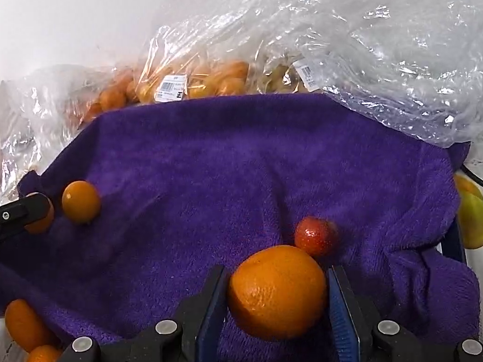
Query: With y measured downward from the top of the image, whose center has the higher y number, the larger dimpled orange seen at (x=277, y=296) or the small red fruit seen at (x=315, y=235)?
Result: the larger dimpled orange
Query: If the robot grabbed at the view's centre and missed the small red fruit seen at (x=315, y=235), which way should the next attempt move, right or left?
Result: right
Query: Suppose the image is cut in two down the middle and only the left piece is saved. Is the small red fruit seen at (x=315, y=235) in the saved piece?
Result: no
